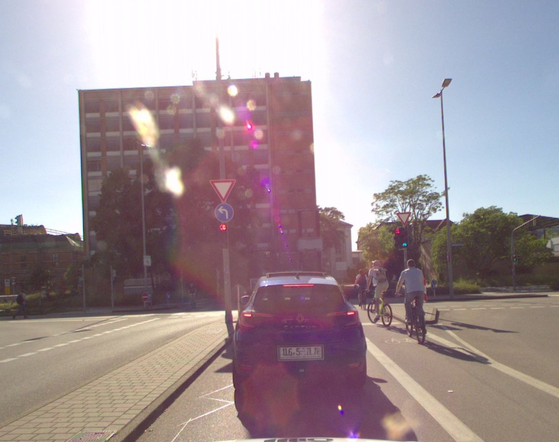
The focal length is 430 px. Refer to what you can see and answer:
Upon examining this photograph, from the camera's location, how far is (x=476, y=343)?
8963mm

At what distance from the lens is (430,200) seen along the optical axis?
6574cm

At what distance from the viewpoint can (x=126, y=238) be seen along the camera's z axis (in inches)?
1994

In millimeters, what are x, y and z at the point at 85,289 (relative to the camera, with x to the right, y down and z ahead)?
(-30169, 10560, 67439)

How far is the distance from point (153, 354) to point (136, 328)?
24.7 feet

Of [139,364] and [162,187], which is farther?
[162,187]

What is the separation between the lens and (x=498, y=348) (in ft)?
27.3

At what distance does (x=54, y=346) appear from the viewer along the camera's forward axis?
439 inches

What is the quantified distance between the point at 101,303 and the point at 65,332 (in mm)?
34844

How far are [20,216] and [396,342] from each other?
1046 inches

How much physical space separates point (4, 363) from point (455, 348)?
9.13 m

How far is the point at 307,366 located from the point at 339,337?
1.77 feet

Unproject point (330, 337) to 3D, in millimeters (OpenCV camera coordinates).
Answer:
(640, 1448, 5331)

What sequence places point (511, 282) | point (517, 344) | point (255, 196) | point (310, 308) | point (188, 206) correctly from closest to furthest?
1. point (310, 308)
2. point (517, 344)
3. point (511, 282)
4. point (188, 206)
5. point (255, 196)

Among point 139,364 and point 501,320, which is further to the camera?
point 501,320

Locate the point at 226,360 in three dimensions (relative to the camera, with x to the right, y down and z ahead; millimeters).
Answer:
(-980, 2519, 7697)

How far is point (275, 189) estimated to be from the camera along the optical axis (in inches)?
3197

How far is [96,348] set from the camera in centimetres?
999

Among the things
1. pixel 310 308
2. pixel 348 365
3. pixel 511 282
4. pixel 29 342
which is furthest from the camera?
pixel 511 282

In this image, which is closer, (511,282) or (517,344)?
(517,344)

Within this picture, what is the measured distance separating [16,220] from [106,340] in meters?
20.0

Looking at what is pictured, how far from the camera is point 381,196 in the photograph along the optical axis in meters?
69.8

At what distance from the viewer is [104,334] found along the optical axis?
13382 mm
